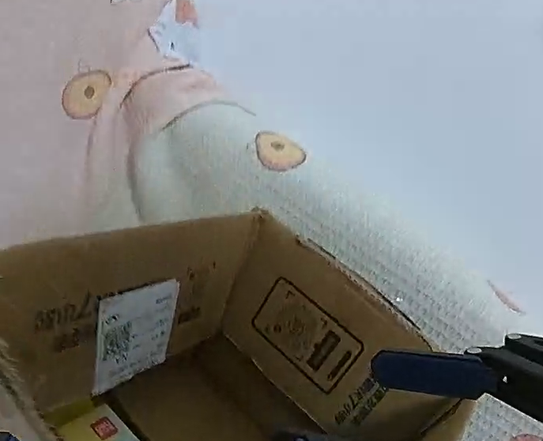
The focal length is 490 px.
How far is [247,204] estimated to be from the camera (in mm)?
486

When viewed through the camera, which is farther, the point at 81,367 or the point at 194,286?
the point at 194,286

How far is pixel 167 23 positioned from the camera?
1.920 ft

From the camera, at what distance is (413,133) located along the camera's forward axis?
536mm

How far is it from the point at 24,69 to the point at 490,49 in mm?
511

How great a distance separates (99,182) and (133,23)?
211 mm

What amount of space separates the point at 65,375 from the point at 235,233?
186 mm

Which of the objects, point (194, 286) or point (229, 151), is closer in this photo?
point (194, 286)

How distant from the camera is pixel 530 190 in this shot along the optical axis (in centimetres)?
48.2

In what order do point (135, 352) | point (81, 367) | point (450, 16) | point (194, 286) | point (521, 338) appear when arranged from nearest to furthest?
point (521, 338) → point (81, 367) → point (135, 352) → point (194, 286) → point (450, 16)

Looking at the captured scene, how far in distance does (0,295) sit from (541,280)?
0.52 m

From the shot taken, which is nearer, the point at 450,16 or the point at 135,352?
the point at 135,352

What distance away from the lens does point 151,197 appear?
1.792 feet

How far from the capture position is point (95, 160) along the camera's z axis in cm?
55.3

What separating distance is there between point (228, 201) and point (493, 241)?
29.4cm

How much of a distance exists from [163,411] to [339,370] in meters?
0.17

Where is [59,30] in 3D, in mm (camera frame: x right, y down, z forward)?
(-229, -232, 498)

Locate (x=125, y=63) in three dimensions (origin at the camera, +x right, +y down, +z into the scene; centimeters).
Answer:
(-16.3, -19.2, 54.0)

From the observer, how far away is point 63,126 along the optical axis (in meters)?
0.54

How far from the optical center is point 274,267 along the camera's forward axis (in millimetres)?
436

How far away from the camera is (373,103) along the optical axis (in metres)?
0.56

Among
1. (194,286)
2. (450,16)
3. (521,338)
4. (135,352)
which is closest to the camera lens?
(521,338)

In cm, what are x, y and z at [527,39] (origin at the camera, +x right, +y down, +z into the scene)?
(28.9, -20.8, 45.7)
